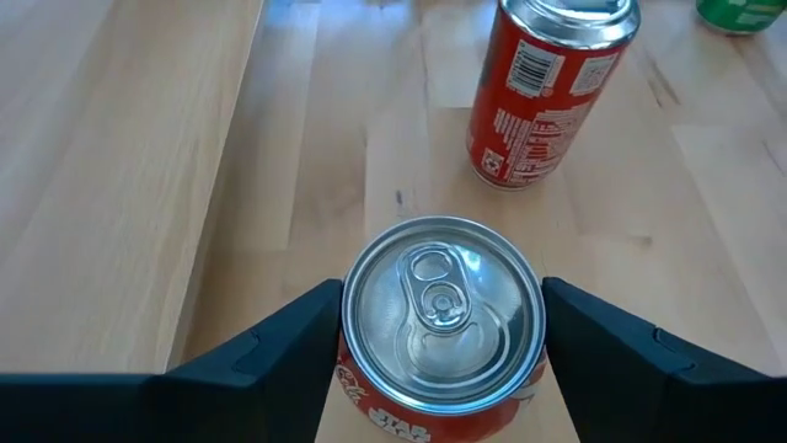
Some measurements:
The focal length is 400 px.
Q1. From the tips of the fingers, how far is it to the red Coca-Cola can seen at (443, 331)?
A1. about 1.3 centimetres

